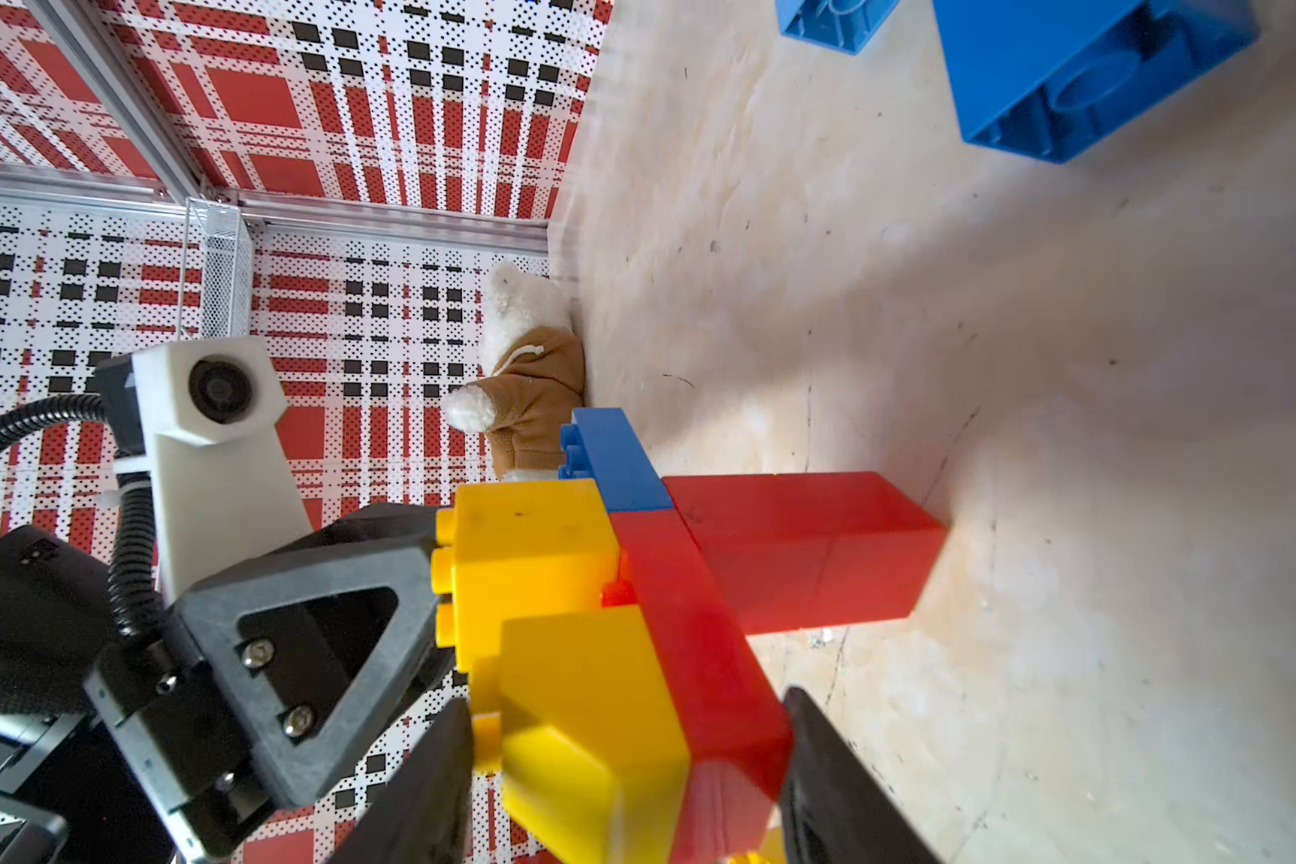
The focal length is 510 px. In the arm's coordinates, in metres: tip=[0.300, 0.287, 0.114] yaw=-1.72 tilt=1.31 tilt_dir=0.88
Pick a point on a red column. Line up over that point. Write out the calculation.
Red column: at (806, 547)
Going straight down, the gripper lands at: (1021, 670)
Error right in the picture ≈ -0.022 m
Error up in the picture ≈ 0.027 m
Picture right, in the arm's axes = (cos(yaw), sin(yaw)) = (cos(-1.72), sin(-1.72)) = (-0.149, -0.989)
Picture up, in the arm's axes = (-sin(yaw), cos(yaw)) = (0.989, -0.149)
Move = error right * picture right + error up * picture up = -0.022 * (-0.149, -0.989) + 0.027 * (0.989, -0.149) = (0.030, 0.018) m
New position = tip + move = (0.300, 0.287) + (0.030, 0.018) = (0.330, 0.305) m
Distance to move = sqrt(0.030^2 + 0.018^2) = 0.035 m
Lined up already (within 0.02 m)? 0.035 >= 0.02, so no
